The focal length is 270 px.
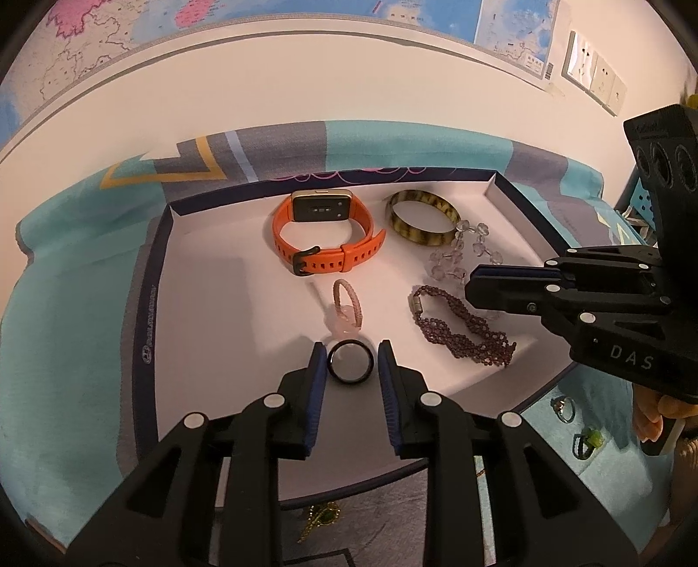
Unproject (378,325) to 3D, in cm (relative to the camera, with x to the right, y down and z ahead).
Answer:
(1.5, 2.4, 14.5)

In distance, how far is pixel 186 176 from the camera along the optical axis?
0.681ft

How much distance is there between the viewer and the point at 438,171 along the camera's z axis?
0.694 ft

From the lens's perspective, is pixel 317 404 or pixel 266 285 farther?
pixel 266 285

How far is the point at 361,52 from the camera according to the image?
0.181 metres

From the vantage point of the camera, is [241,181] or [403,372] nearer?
[403,372]

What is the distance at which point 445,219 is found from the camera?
0.211m

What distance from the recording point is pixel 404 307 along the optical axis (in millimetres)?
154

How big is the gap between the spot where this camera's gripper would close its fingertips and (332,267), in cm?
5.2

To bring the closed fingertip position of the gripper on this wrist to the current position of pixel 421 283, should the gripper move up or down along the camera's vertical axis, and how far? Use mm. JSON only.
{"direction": "up", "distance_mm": 34}

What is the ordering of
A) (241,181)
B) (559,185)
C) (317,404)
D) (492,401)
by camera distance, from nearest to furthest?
(317,404), (492,401), (241,181), (559,185)

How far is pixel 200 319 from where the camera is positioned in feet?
0.424

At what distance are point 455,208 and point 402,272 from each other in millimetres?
101

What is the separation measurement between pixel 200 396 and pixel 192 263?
0.088 meters

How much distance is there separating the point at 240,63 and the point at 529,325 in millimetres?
312

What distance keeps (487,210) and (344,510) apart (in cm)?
26.2

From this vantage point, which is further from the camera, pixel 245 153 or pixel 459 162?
pixel 459 162

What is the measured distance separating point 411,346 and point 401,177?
13.8 cm

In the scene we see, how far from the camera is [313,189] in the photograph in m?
0.189

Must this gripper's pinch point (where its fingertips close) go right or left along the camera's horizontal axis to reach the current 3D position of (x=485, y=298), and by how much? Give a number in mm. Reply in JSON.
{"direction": "right", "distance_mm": 72}

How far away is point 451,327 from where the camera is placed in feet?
0.481

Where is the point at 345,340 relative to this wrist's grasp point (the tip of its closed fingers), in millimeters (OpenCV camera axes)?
(-3, -5, 3)

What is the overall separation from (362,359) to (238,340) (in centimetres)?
6.4

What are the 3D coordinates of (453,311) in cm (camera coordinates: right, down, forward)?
(6.2, 1.8, 15.2)

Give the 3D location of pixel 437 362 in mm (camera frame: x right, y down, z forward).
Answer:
(46, 43, 134)

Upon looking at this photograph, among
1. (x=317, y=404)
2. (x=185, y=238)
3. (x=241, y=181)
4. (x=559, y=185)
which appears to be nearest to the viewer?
(x=317, y=404)

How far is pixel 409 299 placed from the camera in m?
0.157
